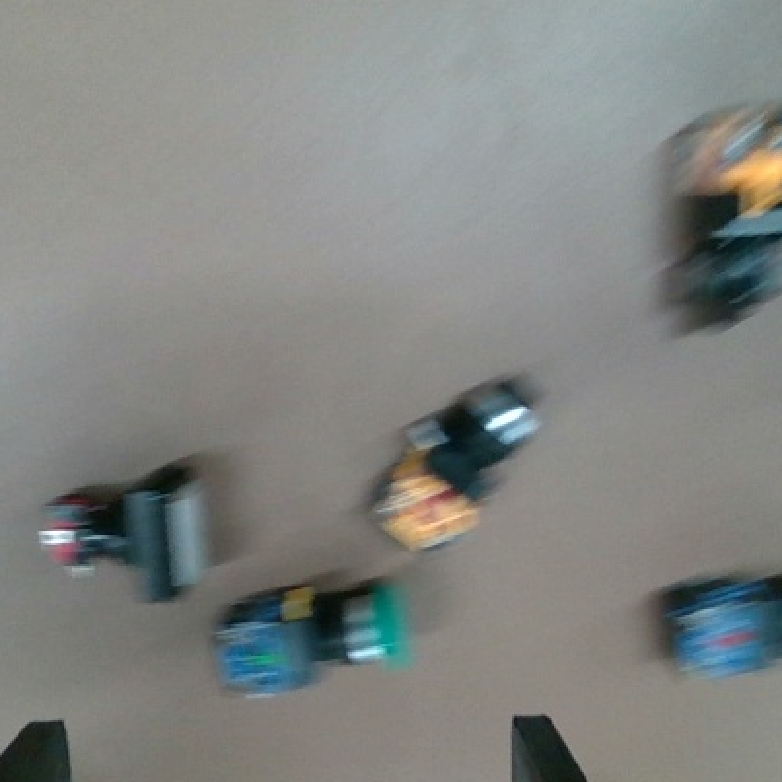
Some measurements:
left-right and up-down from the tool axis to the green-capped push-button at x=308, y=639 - Left: 0.2 cm, then down: 3.4 cm.
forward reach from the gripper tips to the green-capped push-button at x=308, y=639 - 14.7 cm.
